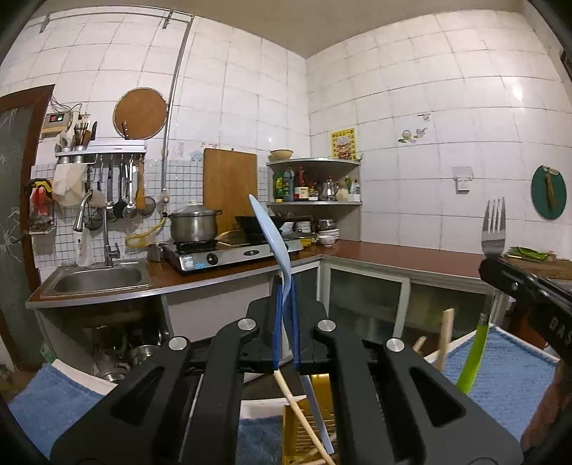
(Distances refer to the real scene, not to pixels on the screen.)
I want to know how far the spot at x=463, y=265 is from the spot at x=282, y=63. 223 centimeters
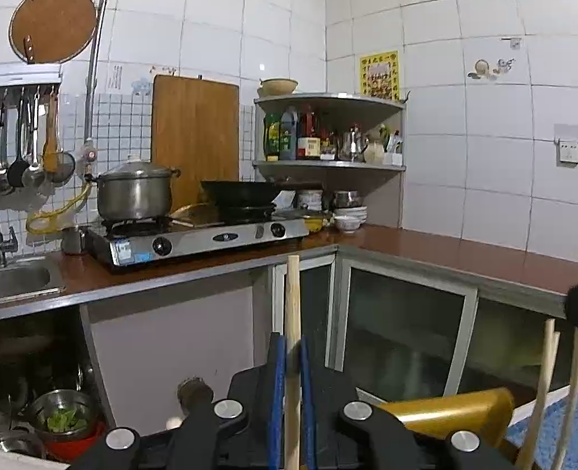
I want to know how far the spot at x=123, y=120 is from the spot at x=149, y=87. 19 centimeters
